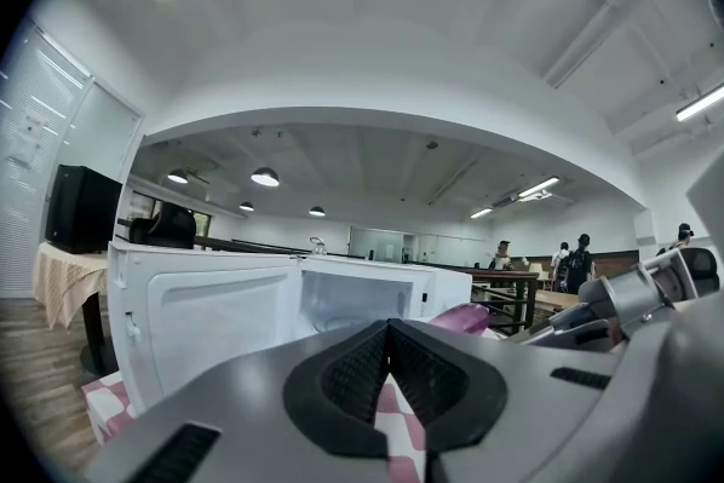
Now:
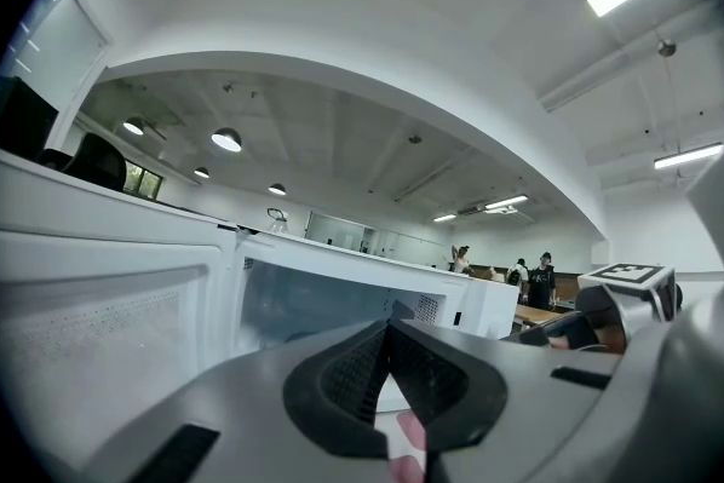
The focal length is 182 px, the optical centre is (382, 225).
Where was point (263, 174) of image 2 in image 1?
[302, 200]
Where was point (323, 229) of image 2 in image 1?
[365, 241]
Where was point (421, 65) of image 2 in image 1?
[417, 83]
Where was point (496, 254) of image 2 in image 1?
[540, 242]
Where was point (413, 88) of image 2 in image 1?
[412, 108]
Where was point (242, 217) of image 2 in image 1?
[289, 241]
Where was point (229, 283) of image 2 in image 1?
[296, 283]
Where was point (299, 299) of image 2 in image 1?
[337, 297]
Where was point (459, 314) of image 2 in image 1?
[425, 295]
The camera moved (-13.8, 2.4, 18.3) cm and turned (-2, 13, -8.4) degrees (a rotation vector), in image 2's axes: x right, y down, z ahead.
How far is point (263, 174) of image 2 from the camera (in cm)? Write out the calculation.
In image 1: (302, 200)
Lens distortion: too large to triangulate
Estimated depth ≈ 430.7 cm
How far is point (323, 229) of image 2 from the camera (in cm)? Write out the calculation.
In image 1: (365, 241)
Lens distortion: small
Without the rotation = (365, 241) rotated by (2, -13, 8.4) degrees = (320, 229)
Parallax in x = 320 − 323 = -3 px, too small to triangulate
Estimated depth ≈ 455.6 cm
